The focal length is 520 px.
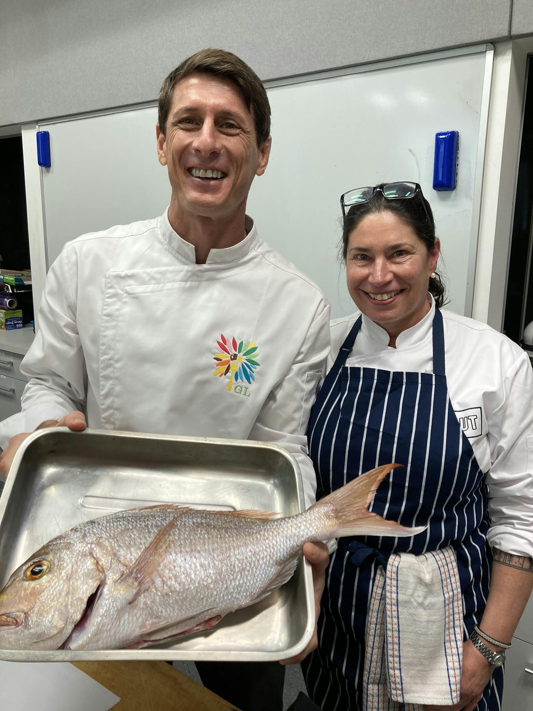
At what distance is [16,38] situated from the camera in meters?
2.92

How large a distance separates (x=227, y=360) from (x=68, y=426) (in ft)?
1.19

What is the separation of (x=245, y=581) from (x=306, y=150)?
5.57 ft

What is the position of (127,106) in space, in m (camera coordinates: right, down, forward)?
(-0.67, -1.21, 2.52)

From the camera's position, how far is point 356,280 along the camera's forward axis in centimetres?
119

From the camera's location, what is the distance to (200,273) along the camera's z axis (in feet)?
3.80

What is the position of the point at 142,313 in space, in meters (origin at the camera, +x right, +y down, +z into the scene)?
(-0.27, -0.09, 1.14)

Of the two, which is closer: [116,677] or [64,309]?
[116,677]

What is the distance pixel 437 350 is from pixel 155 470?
679 mm

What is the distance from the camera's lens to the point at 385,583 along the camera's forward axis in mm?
1087

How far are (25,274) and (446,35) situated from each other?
2773 millimetres

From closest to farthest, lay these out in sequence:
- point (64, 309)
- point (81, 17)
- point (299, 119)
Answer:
point (64, 309) < point (299, 119) < point (81, 17)

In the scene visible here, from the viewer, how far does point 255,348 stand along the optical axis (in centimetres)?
115

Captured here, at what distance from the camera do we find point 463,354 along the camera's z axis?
3.89 feet

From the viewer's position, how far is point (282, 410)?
1175 millimetres

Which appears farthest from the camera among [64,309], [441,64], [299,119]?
[299,119]

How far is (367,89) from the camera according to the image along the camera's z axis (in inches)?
71.8

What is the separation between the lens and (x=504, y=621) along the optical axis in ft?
3.67

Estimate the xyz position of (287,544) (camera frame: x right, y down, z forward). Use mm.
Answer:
(32, 285, 788)

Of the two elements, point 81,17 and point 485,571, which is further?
point 81,17

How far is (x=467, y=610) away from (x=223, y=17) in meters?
2.24

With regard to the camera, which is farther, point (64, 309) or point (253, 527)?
point (64, 309)

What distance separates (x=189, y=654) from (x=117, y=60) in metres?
2.66
